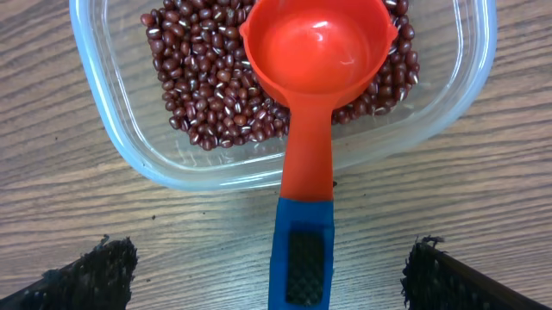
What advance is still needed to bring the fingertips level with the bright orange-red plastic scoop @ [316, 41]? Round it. Roughly 8 centimeters.
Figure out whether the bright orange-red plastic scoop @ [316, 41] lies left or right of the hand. Right!
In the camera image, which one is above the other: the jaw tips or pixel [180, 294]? In the camera image, the jaw tips are above pixel [180, 294].
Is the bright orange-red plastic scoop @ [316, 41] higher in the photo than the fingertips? Yes.
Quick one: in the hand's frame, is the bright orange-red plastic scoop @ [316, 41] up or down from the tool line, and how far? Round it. Target offset 6 centimeters up.
